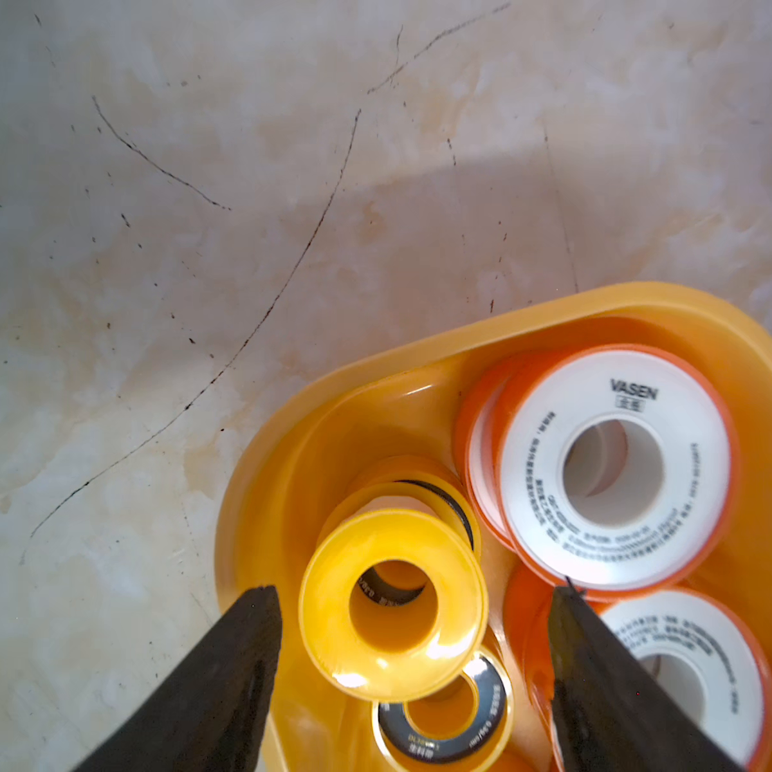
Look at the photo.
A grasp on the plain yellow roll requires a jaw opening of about 2.2 inches.
